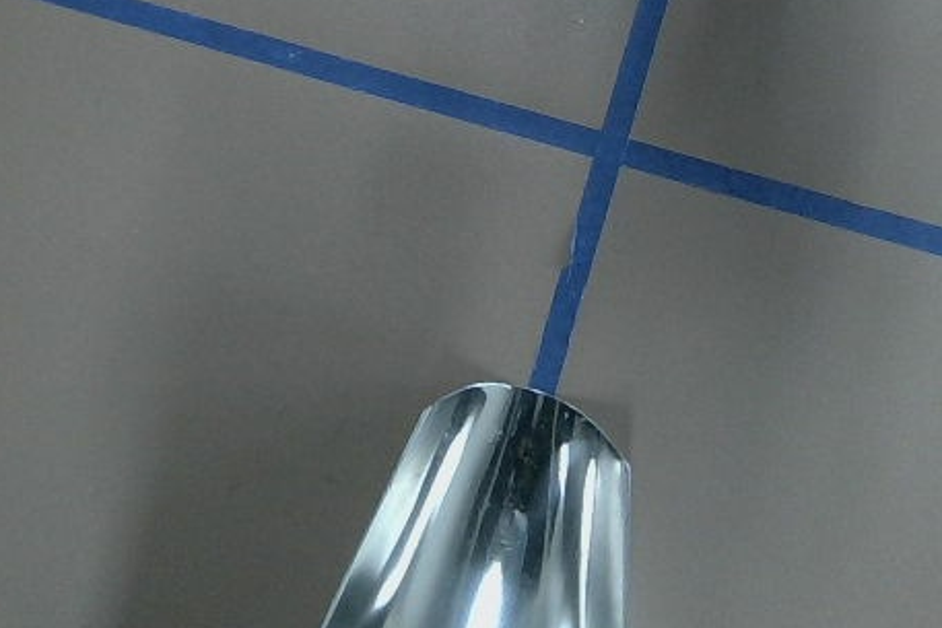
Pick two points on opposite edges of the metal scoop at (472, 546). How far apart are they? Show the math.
True size ≈ 8.7 cm
Endpoints: (359, 546), (625, 546)
Apparent size = 625 − 359 = 266 px
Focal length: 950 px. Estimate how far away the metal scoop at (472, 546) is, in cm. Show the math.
Distance from the camera = focal length × true size ÷ apparent size = 950 × 8.7 ÷ 266 = 31.1 cm
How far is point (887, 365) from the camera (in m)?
0.331
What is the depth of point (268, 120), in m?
0.338
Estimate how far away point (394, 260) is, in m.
0.334
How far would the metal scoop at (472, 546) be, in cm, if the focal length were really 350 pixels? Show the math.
Distance from the camera = focal length × true size ÷ apparent size = 350 × 8.7 ÷ 266 = 11.4 cm
